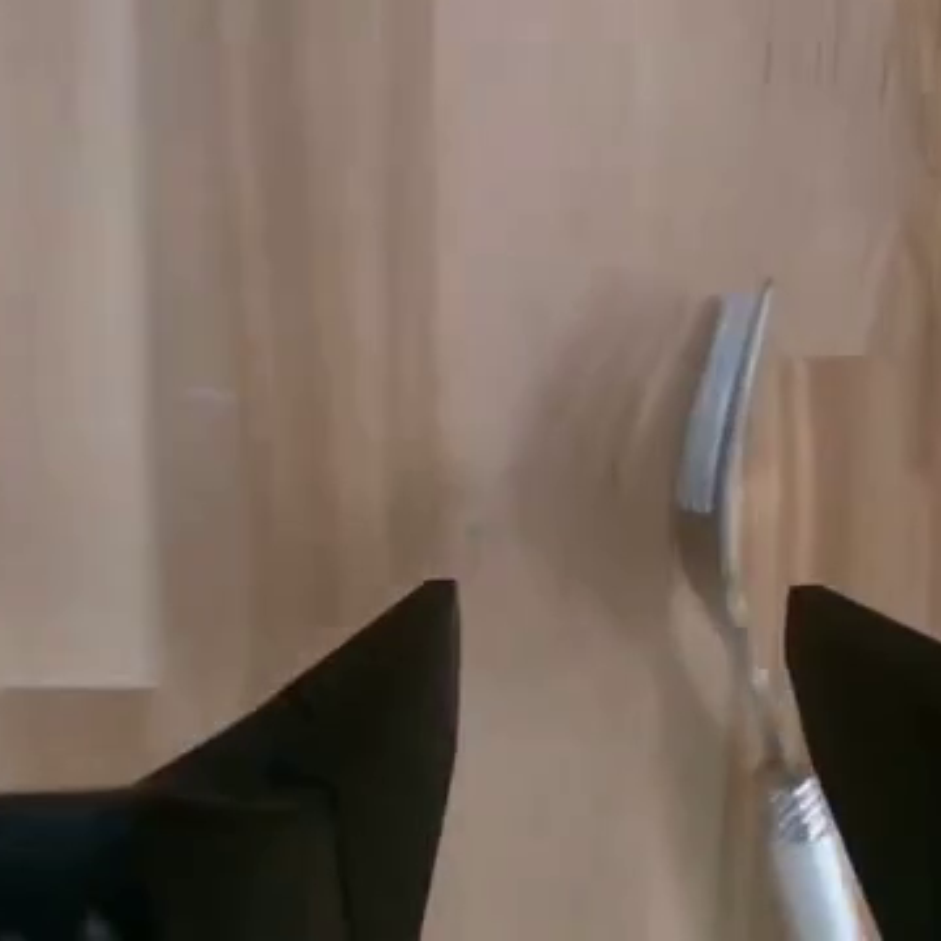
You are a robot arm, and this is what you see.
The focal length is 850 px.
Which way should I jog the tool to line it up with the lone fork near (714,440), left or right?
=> From what I can see, right.
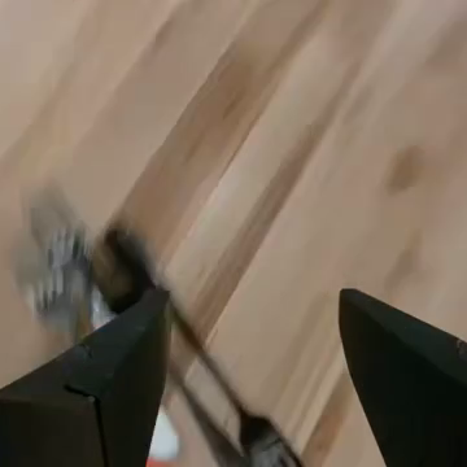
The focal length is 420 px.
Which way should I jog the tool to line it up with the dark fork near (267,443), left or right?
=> From what I can see, right.
